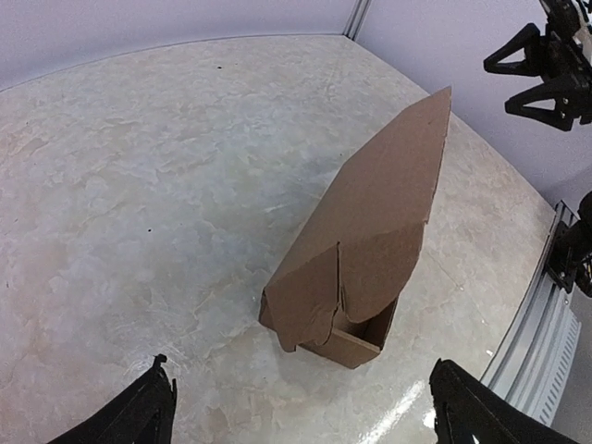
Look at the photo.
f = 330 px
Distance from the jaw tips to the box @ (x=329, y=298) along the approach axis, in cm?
7.3 centimeters.
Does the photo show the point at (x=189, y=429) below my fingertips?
Yes.
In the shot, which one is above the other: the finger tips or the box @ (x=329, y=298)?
The box @ (x=329, y=298).
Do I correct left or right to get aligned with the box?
Right.
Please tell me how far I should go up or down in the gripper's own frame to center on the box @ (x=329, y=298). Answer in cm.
2.4 centimeters down.
